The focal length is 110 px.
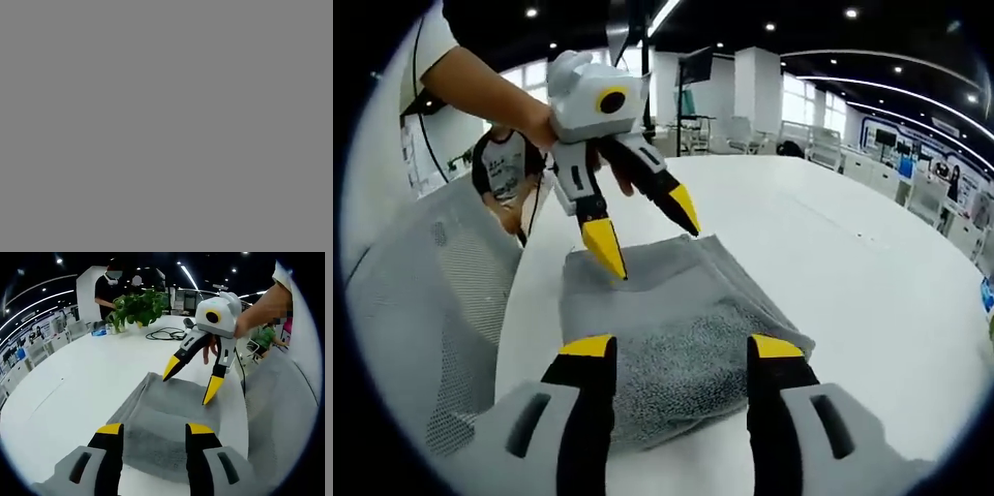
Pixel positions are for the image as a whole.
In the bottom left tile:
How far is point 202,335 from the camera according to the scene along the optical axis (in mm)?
193

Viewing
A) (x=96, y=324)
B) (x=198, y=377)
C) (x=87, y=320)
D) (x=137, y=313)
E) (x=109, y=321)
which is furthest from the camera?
(x=87, y=320)

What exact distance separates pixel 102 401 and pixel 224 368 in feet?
0.861

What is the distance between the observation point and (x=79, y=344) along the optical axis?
609 millimetres

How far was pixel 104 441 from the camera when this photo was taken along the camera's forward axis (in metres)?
0.069

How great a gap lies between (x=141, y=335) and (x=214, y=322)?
1.762 ft

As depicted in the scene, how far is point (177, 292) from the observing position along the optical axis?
494.7 centimetres

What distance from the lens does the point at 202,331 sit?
0.640 ft

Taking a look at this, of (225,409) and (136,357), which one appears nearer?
(225,409)

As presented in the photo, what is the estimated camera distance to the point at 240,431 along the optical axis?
15.4 centimetres

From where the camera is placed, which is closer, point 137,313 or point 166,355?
point 166,355

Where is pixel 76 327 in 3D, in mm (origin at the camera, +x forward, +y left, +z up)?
(1773, 1971, 1126)

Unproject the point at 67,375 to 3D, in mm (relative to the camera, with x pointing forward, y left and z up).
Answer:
(311, 367, 0)

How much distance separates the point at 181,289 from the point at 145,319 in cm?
652.0

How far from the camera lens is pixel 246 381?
262mm

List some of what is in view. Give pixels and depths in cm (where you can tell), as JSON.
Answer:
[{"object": "folded grey towel", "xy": [167, 425]}, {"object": "black cable", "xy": [165, 333]}, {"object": "round white table", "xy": [76, 389], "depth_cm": 25.4}, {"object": "potted plant", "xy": [134, 308], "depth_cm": 52.2}]

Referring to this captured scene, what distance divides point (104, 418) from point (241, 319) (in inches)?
13.73

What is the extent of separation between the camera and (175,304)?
5402 mm
